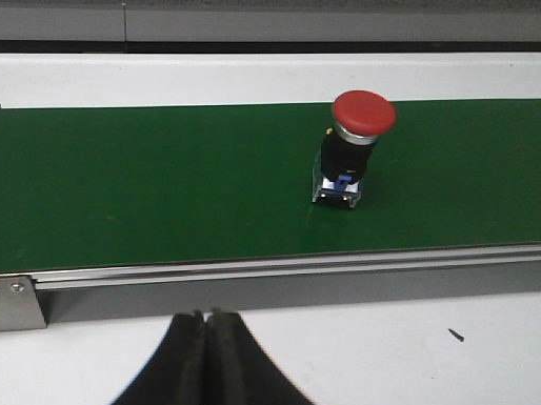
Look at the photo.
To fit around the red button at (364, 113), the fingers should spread 37 millimeters.
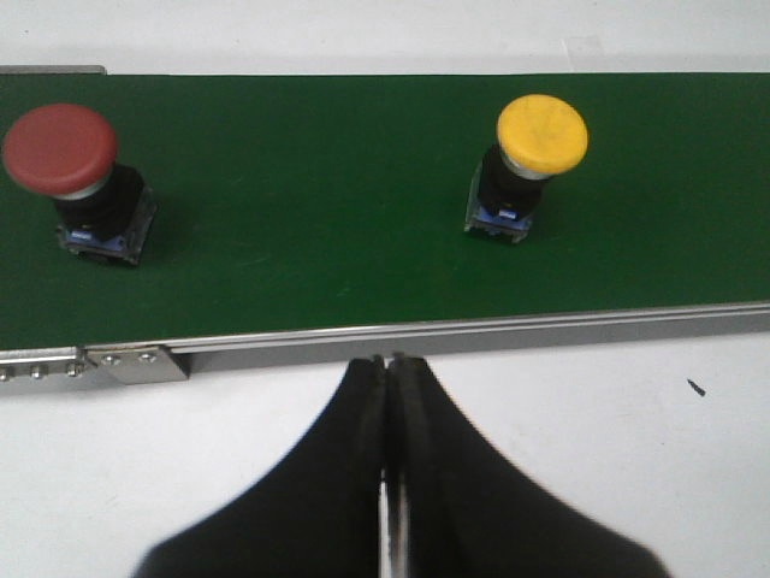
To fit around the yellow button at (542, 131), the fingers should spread 36 millimeters.
